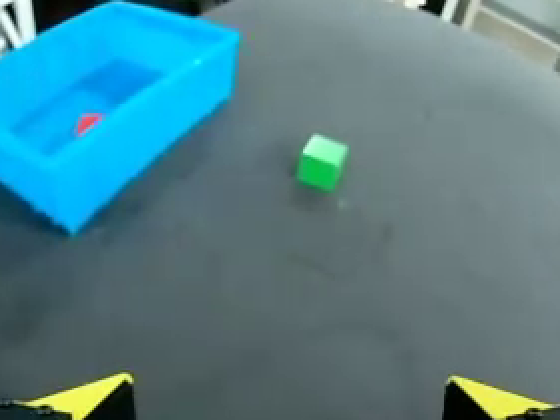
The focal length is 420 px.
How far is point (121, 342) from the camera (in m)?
0.230
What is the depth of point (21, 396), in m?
0.192
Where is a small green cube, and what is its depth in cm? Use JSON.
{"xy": [322, 161], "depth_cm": 32.6}
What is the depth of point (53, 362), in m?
0.211
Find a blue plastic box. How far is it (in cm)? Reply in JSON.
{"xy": [147, 67], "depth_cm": 42.2}
